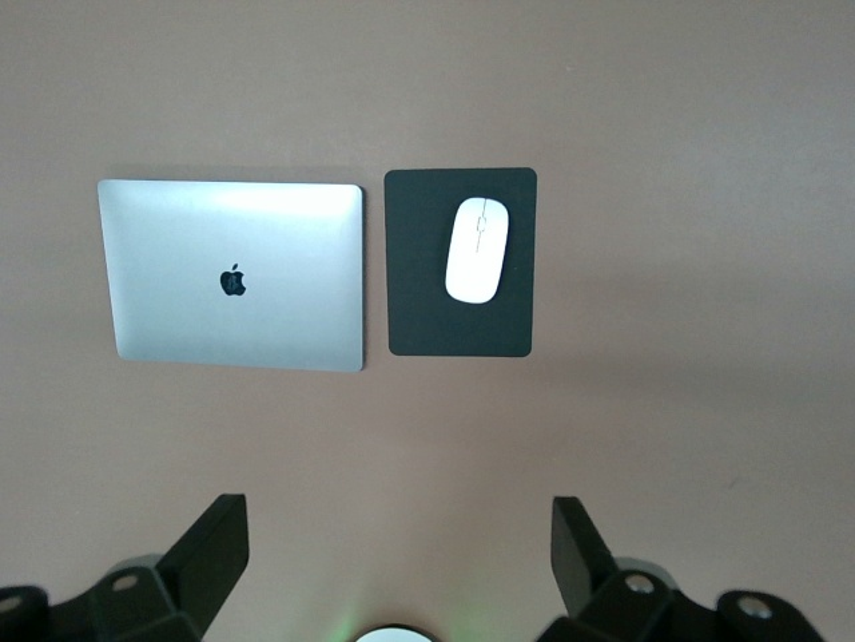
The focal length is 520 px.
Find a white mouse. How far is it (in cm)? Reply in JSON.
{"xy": [478, 234], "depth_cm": 53.7}
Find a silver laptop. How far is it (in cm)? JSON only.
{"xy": [230, 273], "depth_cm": 58.9}
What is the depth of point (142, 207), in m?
0.581
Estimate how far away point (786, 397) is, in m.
0.584
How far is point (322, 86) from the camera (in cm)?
54.1
